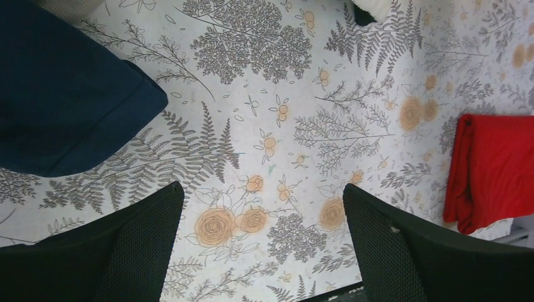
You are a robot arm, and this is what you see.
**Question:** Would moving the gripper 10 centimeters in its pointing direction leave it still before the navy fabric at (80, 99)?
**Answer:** No

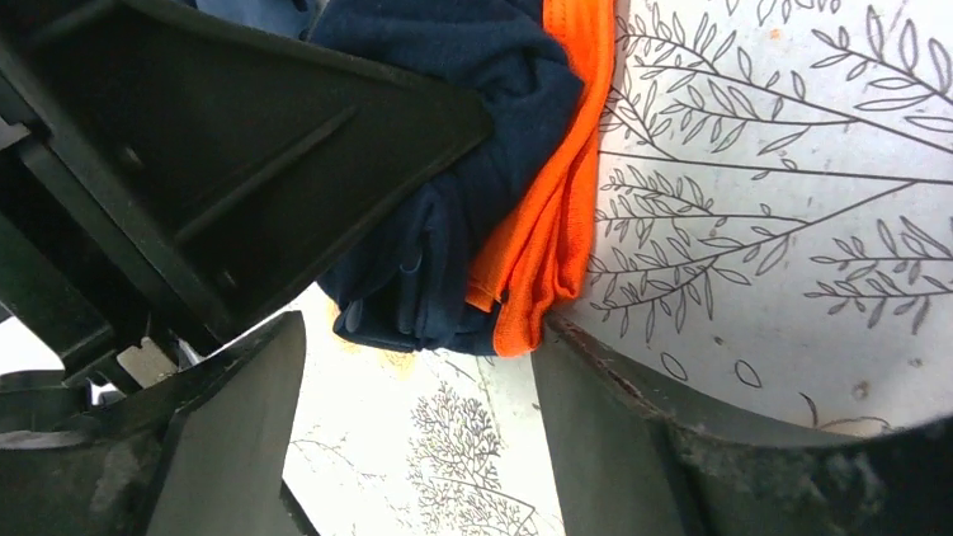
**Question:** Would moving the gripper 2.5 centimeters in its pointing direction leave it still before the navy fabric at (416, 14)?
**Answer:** Yes

